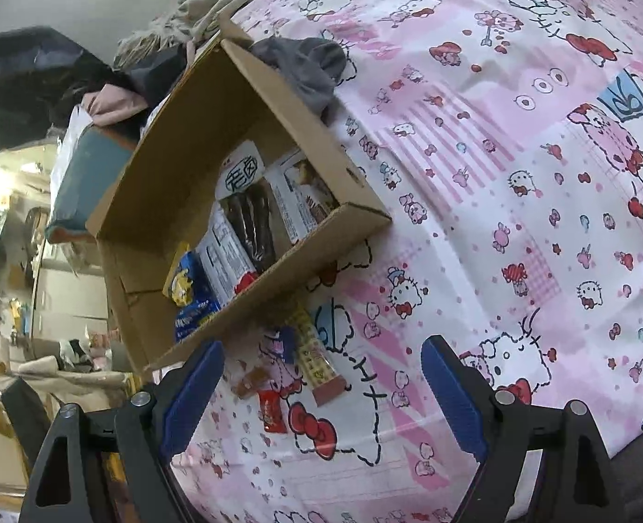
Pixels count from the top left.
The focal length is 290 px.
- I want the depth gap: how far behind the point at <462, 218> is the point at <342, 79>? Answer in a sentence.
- The point at <342, 79> is farther by 9.0 cm.
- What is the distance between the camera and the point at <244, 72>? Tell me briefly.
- 15.6 cm.
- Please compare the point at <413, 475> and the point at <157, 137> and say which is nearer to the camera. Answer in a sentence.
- The point at <413, 475> is closer.
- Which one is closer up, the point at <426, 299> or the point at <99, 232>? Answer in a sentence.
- The point at <426, 299> is in front.
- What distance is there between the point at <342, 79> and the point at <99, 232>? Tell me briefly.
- Best guess: 33.5 cm.
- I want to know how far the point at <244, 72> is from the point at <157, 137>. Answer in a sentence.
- I get 12.3 cm.
